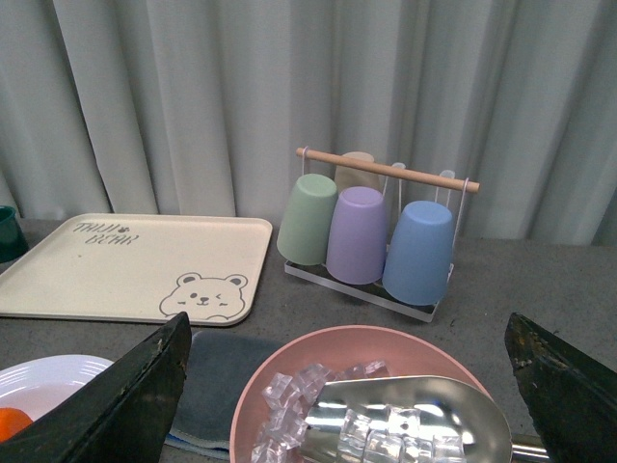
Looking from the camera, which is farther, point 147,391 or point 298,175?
point 298,175

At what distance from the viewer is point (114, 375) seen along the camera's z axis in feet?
0.245

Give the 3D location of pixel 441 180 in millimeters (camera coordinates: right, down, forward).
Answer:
(161, -68, 468)

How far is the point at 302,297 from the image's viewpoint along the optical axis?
1.800 ft

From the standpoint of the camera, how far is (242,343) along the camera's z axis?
1.460 ft

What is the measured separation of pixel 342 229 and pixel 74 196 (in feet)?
1.787

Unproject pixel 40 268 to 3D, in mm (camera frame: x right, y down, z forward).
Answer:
(-427, 51, 603)

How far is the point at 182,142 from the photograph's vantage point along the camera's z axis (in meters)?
0.624

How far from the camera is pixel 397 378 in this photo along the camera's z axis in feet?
1.024

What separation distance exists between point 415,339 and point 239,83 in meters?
0.464

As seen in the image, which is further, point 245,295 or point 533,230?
point 533,230

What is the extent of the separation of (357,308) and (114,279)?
36.7 cm

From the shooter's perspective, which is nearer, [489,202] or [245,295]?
[245,295]

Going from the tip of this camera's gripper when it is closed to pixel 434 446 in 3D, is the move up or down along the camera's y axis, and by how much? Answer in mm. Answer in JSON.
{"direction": "down", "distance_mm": 131}

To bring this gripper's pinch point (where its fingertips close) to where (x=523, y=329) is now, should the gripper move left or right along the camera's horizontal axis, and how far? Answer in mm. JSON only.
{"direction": "right", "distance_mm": 45}

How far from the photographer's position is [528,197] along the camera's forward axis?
660 mm

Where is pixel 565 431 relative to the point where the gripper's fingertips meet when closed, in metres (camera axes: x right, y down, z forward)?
(0.046, 0.019, -0.020)

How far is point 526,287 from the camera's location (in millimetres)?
569

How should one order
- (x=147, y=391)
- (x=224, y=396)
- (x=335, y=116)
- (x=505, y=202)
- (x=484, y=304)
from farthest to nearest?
(x=505, y=202) > (x=335, y=116) > (x=484, y=304) > (x=224, y=396) > (x=147, y=391)

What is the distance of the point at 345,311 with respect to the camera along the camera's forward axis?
1.716 feet

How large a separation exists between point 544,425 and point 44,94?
0.741m

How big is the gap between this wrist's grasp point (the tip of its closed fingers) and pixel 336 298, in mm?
452

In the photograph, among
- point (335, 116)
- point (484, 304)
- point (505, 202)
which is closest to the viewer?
point (484, 304)

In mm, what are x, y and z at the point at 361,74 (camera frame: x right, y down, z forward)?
(80, -248, 587)

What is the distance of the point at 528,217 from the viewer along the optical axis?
0.683 meters

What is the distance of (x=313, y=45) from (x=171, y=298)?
41.5 centimetres

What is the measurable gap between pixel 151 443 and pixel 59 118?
69.5 cm
